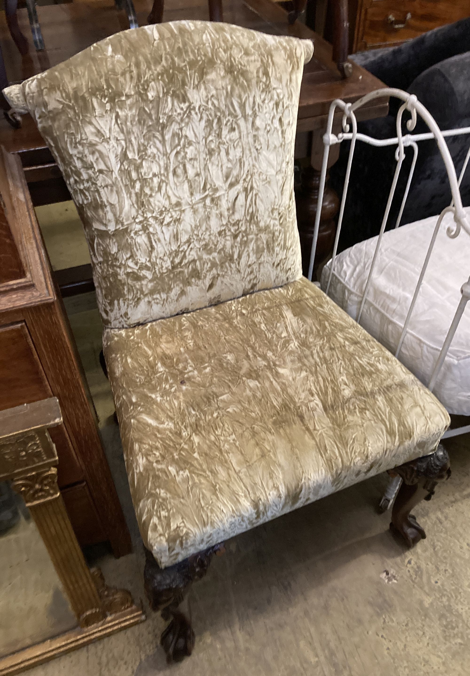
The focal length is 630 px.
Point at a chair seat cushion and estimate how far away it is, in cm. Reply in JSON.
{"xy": [257, 414], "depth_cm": 110.9}
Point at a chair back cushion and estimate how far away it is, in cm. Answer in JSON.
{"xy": [178, 161], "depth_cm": 114.1}
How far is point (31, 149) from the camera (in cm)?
121.6
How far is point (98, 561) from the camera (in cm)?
139.5
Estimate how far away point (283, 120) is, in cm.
118.1
